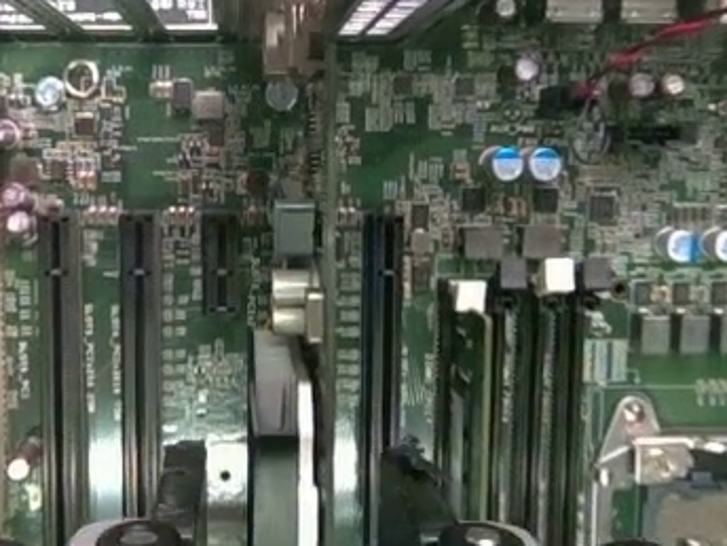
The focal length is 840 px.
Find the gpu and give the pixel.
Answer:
[290, 388]

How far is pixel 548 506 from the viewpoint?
23.1 centimetres

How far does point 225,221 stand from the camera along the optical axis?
207 mm

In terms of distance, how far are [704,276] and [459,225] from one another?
6.6 cm

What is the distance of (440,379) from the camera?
0.732ft

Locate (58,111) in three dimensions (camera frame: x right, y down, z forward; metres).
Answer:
(-0.077, -0.041, 0.200)

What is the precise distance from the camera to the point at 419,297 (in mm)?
219

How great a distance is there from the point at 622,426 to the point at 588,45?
0.099 m

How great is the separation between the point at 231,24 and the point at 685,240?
0.126 meters

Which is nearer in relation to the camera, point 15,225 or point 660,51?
point 15,225

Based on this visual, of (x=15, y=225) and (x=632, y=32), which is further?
(x=632, y=32)

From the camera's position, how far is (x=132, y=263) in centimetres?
20.7

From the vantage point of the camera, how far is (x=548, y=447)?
22.9 cm

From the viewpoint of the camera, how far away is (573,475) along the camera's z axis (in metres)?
0.231

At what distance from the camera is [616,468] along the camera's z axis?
23.2cm

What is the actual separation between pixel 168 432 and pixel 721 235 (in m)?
0.150

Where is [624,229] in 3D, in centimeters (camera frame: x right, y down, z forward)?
(6.7, -1.2, 22.4)
